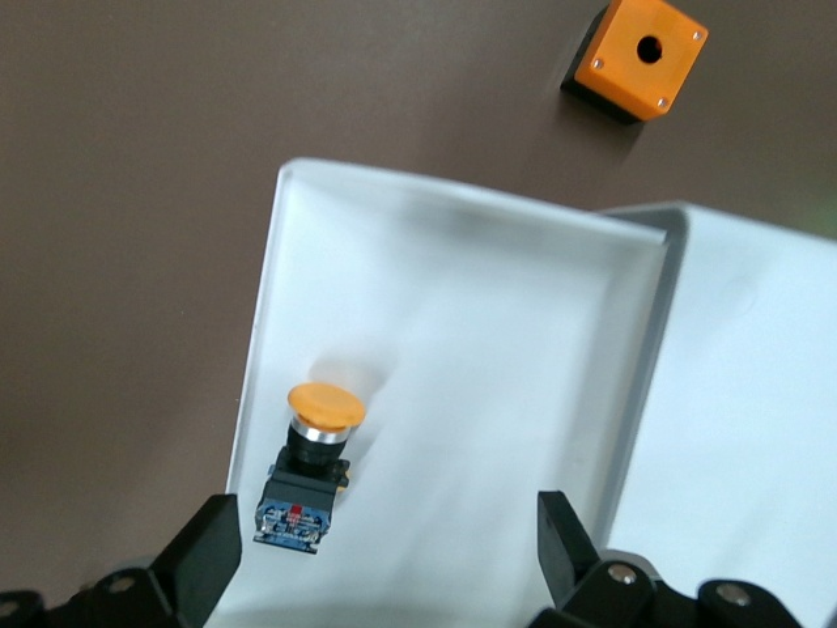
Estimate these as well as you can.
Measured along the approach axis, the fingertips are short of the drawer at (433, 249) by 12 centimetres.
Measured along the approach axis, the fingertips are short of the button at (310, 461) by 9 centimetres.
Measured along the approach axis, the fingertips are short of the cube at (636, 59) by 26 centimetres.
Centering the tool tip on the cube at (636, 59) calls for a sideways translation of 18 centimetres right.
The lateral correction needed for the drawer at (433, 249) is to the right.
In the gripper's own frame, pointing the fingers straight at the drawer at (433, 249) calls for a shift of 2 centimetres right and 8 centimetres up.
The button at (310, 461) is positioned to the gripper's left.
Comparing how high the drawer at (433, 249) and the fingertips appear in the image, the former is higher.
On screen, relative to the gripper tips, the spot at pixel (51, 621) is lower.
